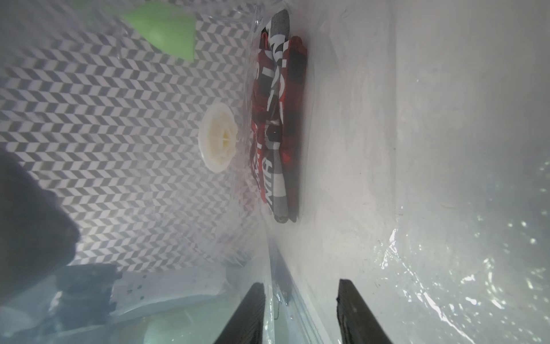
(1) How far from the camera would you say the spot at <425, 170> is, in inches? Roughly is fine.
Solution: 5
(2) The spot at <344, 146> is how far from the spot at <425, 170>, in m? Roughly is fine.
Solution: 0.08
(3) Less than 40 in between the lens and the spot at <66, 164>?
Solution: yes
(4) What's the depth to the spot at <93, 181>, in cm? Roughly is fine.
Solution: 51
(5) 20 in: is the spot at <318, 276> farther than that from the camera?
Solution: no
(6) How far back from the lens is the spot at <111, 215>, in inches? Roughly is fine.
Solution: 21
